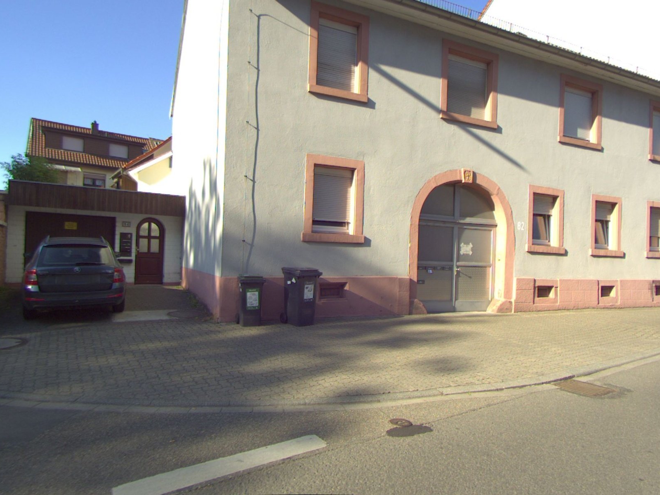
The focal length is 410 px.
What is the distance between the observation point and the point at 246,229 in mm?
7887

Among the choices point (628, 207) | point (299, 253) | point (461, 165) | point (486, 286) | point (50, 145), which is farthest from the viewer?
point (50, 145)

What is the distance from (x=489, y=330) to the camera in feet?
25.3

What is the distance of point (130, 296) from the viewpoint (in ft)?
29.8

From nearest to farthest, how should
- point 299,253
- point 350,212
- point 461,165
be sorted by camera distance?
point 299,253, point 350,212, point 461,165

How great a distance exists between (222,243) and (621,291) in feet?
40.2

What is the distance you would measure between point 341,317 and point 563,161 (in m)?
8.27

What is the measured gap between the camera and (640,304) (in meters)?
12.6

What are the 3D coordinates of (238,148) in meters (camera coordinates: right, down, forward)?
(-1.78, -1.84, 7.79)

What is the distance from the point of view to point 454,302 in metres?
10.6

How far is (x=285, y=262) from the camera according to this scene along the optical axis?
7835mm

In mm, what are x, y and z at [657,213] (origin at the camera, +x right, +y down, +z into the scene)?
(10885, -1099, 14140)

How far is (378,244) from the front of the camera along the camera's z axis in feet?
30.3

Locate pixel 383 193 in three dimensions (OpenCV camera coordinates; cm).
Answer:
(119, -117, 929)

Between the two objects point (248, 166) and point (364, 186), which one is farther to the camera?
point (364, 186)

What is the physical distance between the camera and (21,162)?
1852 centimetres

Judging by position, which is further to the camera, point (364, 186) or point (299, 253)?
point (364, 186)

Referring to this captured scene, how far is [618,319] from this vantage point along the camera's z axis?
31.2ft

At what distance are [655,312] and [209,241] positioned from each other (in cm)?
1114

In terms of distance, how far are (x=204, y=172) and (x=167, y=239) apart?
4352 mm

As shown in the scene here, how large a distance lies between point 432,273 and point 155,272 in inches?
332

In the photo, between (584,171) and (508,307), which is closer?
(508,307)

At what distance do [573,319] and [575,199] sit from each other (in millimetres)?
4481
